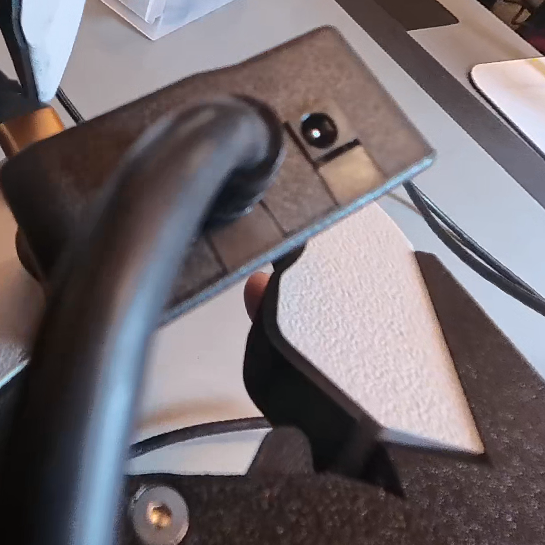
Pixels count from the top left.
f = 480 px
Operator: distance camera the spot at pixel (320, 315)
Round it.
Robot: Around 8 cm.
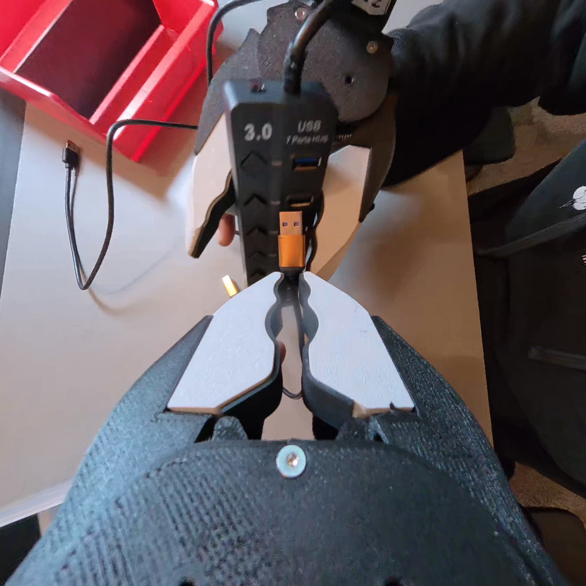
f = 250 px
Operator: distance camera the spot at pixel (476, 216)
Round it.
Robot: Around 31 cm.
